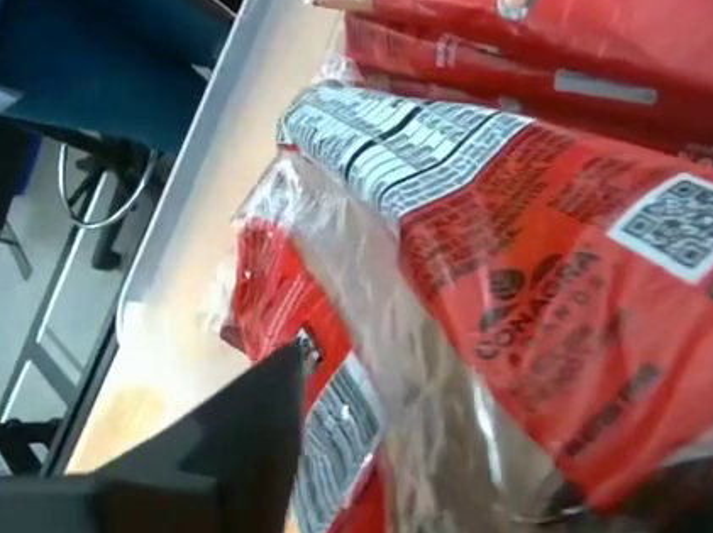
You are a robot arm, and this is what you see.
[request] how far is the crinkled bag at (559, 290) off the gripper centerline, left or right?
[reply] 24 mm to the right
